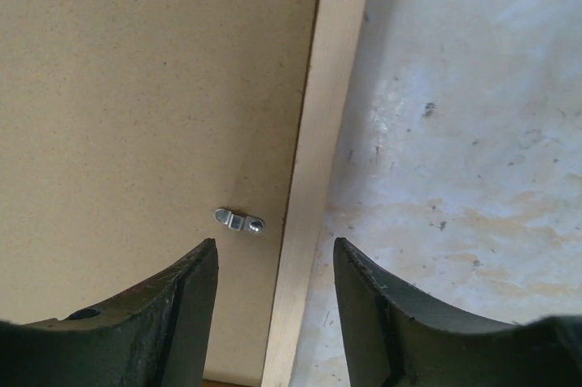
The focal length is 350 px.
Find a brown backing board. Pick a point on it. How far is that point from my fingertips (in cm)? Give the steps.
Where the fingertips would meet: pixel (275, 246), depth ~ 14.9 cm
Brown backing board: pixel (339, 15), depth ~ 12.3 cm
Ahead = object depth - fingertip depth = 12.3 - 14.9 = -2.6 cm
Right of the fingertips ~ 2.3 cm
Down from the fingertips ~ -8.5 cm
Straight-line distance = sqrt(ahead**2 + right**2 + down**2) = sqrt((-2.6)**2 + 2.3**2 + (-8.5)**2) = 9.2 cm
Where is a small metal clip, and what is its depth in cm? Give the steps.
Location: (247, 223)
Opposite edges: (214, 215), (263, 228)
Apparent size = sqrt((263 - 214)**2 + (228 - 215)**2) = 51 px
True size ~ 2.4 cm
Depth = focal length * true size / apparent size = 350 * 2.4 / 51 = 16.5 cm
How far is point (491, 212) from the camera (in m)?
0.16
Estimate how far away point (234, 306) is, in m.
0.19
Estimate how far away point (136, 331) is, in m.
0.06
